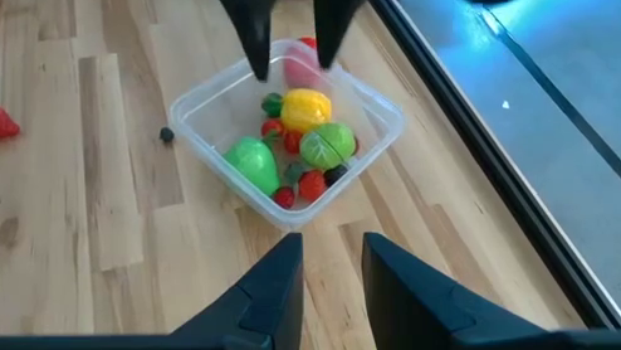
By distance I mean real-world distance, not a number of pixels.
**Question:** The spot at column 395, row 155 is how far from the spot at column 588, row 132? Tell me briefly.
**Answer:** ~191.1 cm

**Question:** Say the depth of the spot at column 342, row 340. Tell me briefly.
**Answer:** Depth: 34.3 cm.

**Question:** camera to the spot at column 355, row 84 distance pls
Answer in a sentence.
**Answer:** The depth is 41.6 cm.

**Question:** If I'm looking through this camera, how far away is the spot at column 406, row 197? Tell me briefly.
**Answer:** 43.6 cm from the camera.

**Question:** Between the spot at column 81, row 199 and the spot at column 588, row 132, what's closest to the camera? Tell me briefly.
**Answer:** The spot at column 81, row 199, I think.

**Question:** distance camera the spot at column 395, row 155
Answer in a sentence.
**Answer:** That's 46.7 cm.

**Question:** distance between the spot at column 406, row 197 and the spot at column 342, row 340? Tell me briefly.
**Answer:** Close to 16.7 cm.

